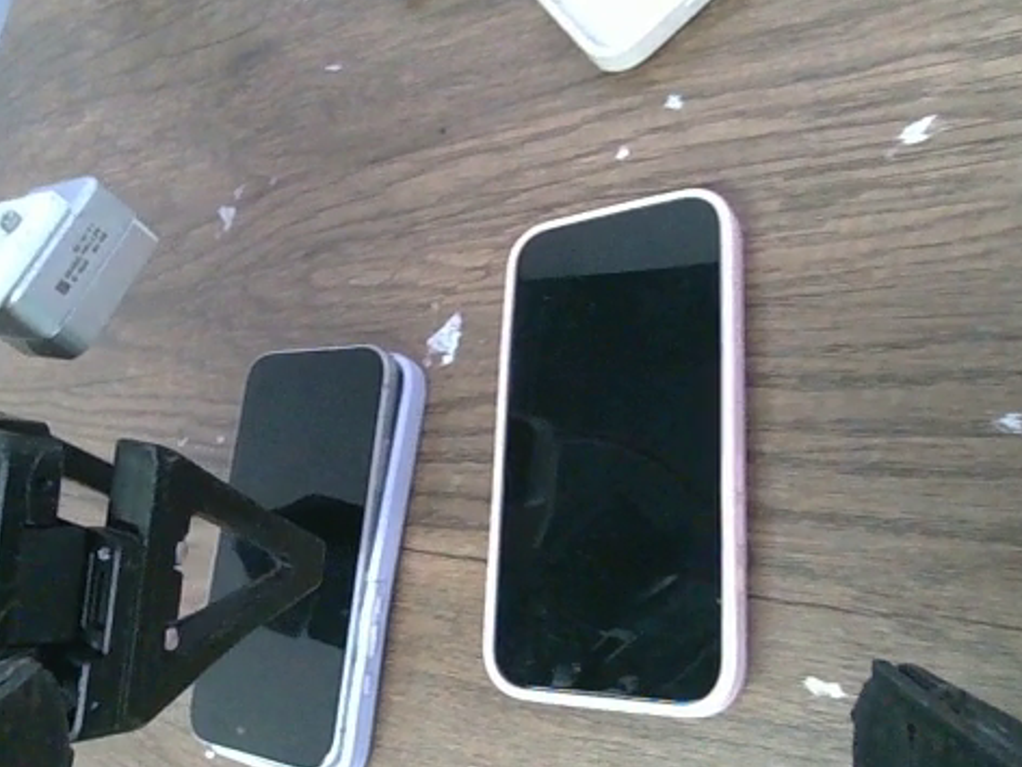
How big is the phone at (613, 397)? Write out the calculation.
Real size: about 15.0 cm
Endpoints: (613, 209), (613, 709)
Size in the image = 709 - 209 = 500 px
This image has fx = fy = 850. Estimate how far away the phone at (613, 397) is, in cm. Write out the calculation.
Distance from the camera = focal length * real size / size in the image = 850 * 15.0 / 500 = 25.5 cm
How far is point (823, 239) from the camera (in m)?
0.238
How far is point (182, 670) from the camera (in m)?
0.209
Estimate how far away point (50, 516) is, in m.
0.189
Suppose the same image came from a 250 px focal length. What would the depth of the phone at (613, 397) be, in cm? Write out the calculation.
Distance from the camera = focal length * real size / size in the image = 250 * 15.0 / 500 = 7.5 cm
